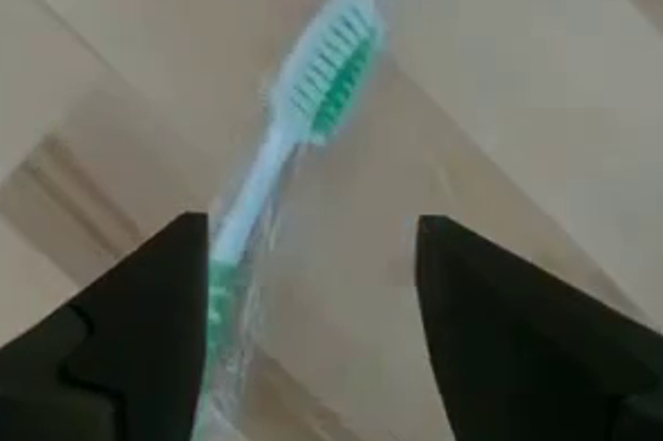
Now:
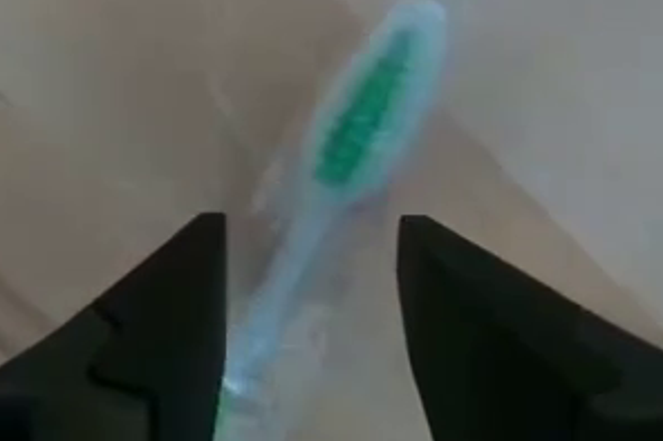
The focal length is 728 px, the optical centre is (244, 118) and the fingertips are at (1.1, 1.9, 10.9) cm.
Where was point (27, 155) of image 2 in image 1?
[121, 105]
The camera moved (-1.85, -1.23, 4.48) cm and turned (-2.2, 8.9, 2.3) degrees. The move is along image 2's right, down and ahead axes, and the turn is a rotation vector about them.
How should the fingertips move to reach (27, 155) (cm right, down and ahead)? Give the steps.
Same point in image 1: (121, 105)
Lens distortion: small
Without the rotation = (121, 105) rotated by (2.2, -8.9, -2.3) degrees = (-1, 83)
Parallax in y = 83 - 155 = -72 px
Pixels from centre = 83 - 118 = -35 px
Depth = (focal length × move down - pixels from centre × move ahead) / parallax = (728 × (-1.23) - (-35) × 4.48) / (-72) = (-895.44 - (-156.8)) / (-72) = -738.64 / (-72) = 10.3 cm
Right of the camera = (x - centre x) × depth / focal length = (27 - 244) × 10.3 / 728 = -3.1 cm
Down from the camera = (y - centre y) × depth / focal length = (155 - 118) × 10.3 / 728 = 0.5 cm
From the fingertips = (right, down, depth) - fingertips = (-3.1, 0.5, 10.3) - (1.1, 1.9, 10.9) = (-4.2, -1.4, -0.6) cm
Between the fingers? maybe
